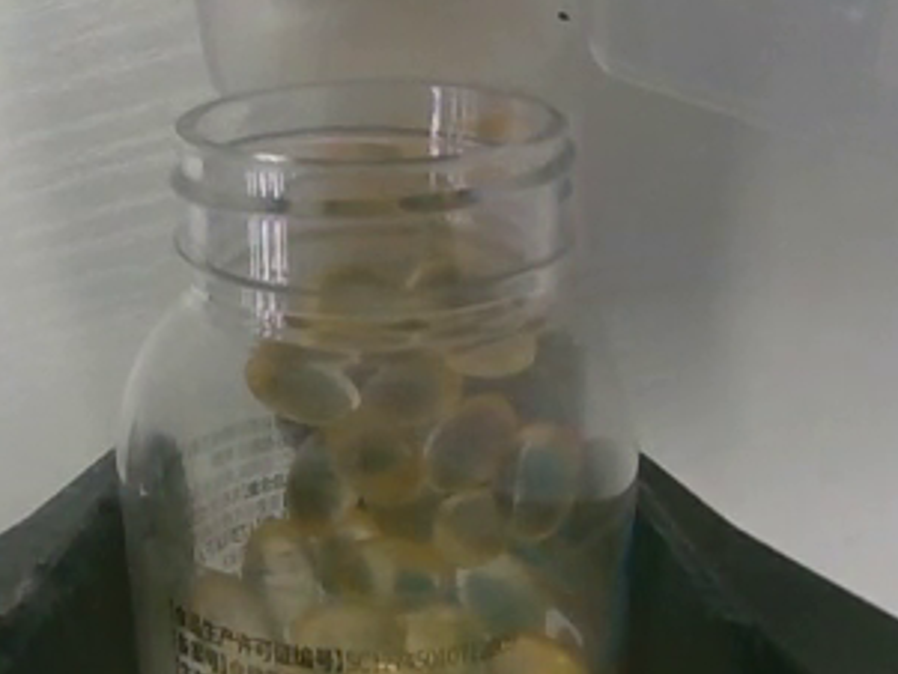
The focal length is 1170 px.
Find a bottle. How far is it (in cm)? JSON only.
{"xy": [380, 460], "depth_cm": 9.7}
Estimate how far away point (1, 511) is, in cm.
19.5
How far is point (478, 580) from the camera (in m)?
0.10
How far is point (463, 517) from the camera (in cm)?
9.8
